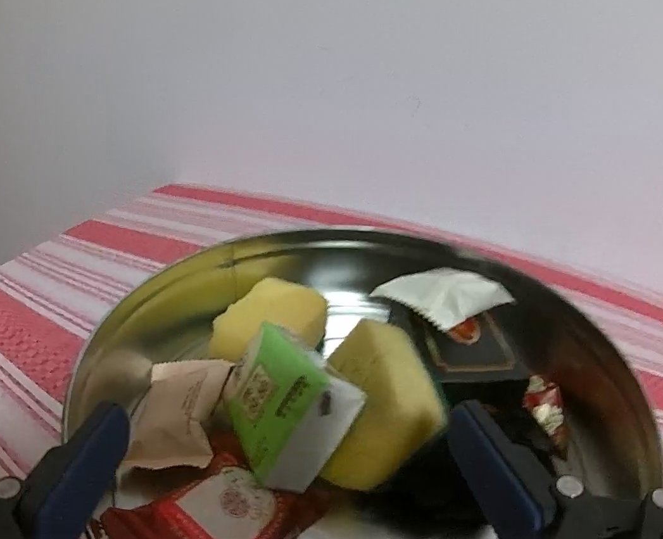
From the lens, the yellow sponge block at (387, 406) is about 13.8 centimeters away.
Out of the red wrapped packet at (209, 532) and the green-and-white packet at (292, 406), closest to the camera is the red wrapped packet.
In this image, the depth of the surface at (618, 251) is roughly 44.8 centimeters.
